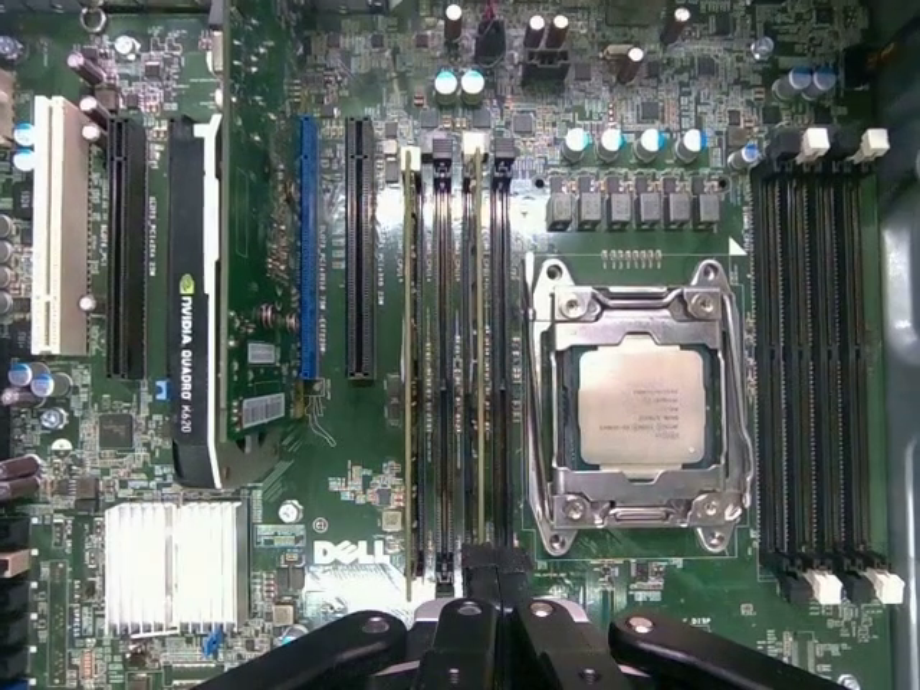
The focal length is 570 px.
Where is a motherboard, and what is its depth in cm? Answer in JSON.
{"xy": [381, 286], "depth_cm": 20.0}
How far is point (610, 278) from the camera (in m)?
0.201
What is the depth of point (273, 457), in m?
0.171
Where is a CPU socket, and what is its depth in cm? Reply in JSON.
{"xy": [637, 424], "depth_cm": 19.3}
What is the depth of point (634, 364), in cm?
19.4
